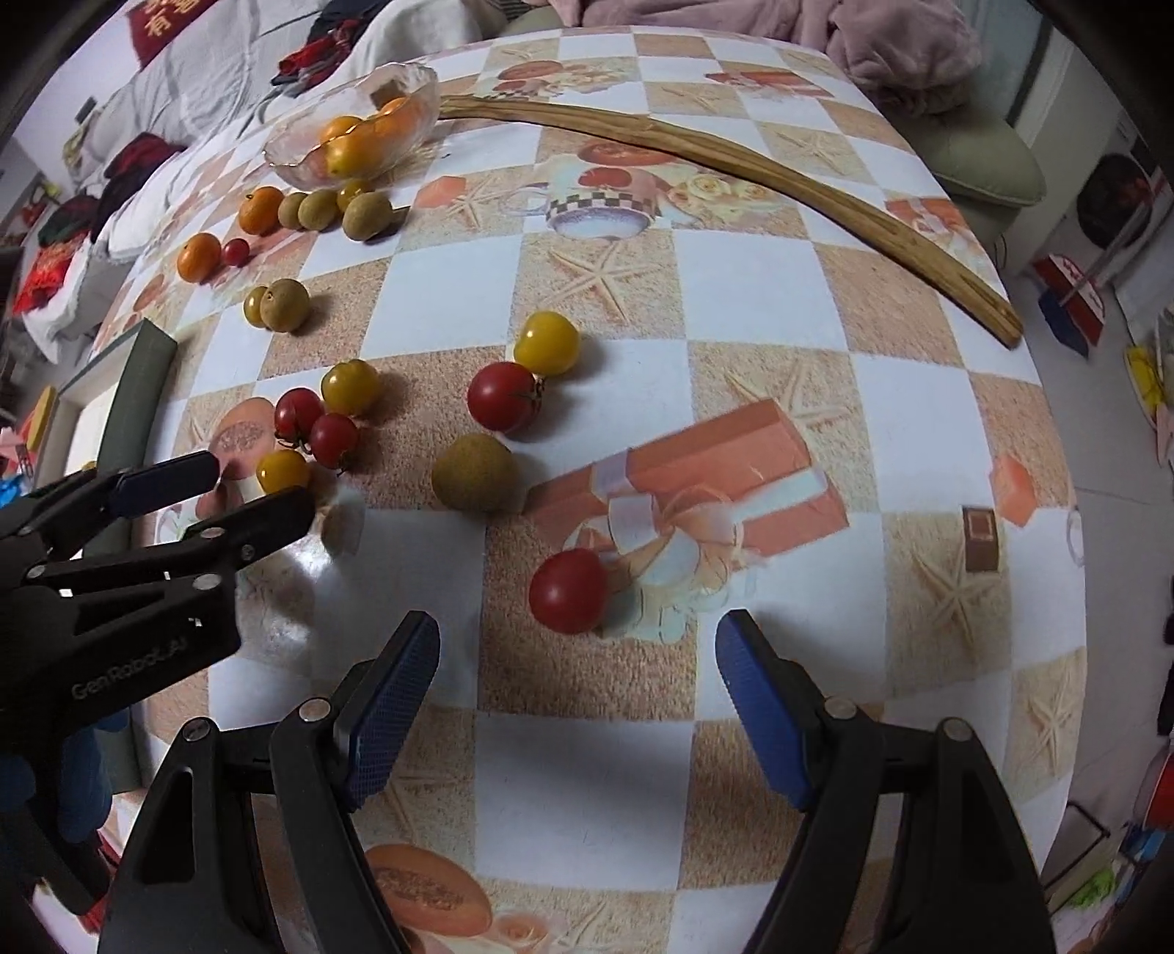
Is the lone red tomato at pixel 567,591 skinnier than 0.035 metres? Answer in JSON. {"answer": true}
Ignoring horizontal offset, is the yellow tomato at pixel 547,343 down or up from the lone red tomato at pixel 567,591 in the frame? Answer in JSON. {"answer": "up"}
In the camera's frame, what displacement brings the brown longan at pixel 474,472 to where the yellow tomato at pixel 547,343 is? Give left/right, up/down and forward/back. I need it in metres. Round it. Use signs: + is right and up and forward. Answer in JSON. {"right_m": 0.02, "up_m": 0.04, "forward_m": 0.01}
